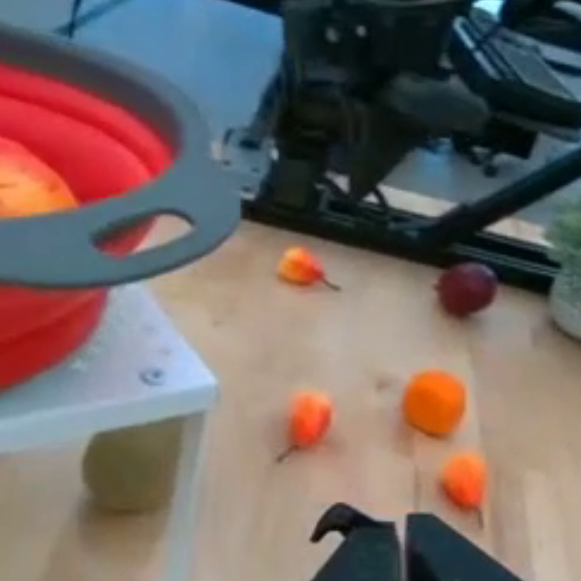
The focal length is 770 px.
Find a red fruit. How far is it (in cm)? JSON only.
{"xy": [467, 282], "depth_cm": 65.5}
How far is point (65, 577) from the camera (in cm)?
36.8
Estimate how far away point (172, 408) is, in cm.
28.2
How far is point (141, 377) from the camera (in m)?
0.281
